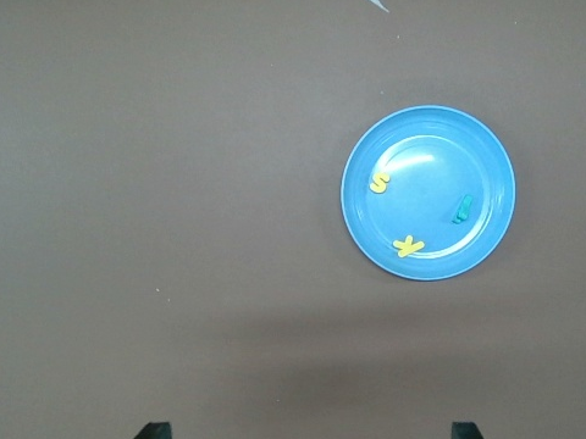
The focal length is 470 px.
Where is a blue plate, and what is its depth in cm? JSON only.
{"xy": [431, 157], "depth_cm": 54.9}
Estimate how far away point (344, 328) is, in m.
0.579
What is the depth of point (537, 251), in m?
0.566
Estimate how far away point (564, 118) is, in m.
0.548
